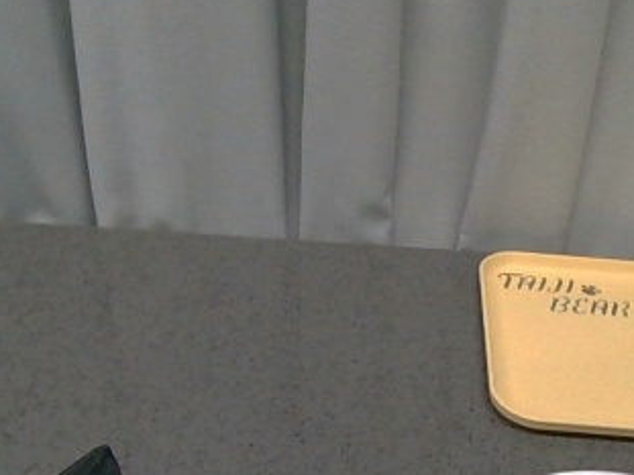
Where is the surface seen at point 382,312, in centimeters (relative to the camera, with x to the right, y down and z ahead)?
(5.3, 6.1, 64.7)

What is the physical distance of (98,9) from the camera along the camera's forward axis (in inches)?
26.03

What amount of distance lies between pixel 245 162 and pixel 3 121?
0.679ft

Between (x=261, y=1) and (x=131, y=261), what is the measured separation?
0.241 meters

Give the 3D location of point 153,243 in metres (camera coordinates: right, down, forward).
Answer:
(-0.143, 0.007, 0.739)

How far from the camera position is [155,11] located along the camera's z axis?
0.657m

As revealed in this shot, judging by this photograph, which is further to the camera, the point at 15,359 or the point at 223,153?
the point at 223,153

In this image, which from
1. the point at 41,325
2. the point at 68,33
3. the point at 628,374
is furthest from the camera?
the point at 68,33

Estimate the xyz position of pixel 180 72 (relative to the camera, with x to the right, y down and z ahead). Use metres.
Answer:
(-0.108, -0.130, 0.682)

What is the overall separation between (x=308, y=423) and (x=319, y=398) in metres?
0.028

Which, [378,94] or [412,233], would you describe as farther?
[412,233]

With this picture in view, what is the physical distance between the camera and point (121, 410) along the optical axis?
536 millimetres

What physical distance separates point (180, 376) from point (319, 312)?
128 mm

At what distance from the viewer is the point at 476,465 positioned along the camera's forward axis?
49.2 cm

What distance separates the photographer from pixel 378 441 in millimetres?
511

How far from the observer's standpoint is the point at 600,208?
71.2 centimetres

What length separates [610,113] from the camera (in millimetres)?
669

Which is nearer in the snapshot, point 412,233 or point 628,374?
point 628,374

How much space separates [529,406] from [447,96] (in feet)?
0.885

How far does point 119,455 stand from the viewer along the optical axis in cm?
49.8

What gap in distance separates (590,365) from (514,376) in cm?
6.2

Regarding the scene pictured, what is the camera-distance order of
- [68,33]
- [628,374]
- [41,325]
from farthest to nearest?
[68,33]
[41,325]
[628,374]

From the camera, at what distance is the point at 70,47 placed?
27.46 inches
